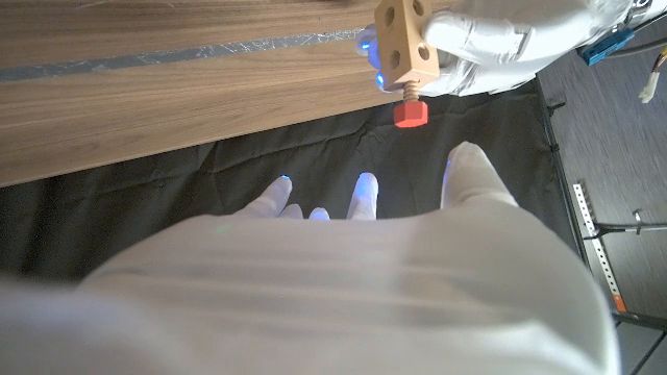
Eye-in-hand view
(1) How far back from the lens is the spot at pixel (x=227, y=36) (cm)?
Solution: roughly 26.4 cm
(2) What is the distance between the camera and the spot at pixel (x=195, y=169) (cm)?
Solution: roughly 50.2 cm
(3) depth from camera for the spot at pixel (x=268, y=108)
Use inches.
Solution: roughly 17.8 in
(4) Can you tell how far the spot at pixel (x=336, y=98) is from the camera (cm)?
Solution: roughly 52.5 cm
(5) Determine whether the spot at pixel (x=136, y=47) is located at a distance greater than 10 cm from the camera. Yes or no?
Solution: yes
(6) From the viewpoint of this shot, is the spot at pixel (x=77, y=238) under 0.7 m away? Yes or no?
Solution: yes
